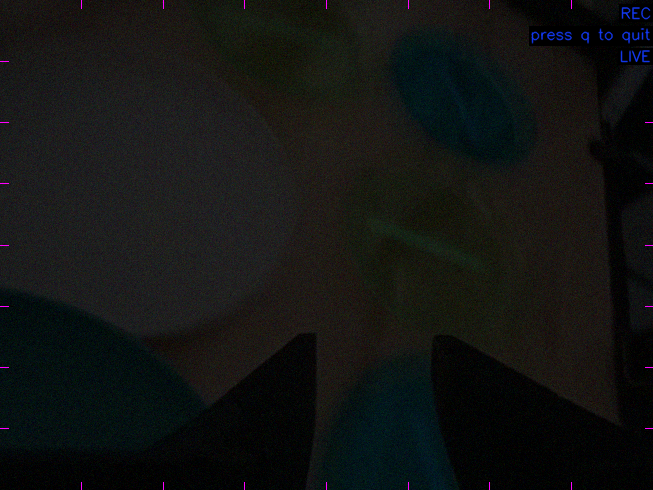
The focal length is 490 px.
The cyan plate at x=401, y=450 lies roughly 18.2 cm from the fingertips.
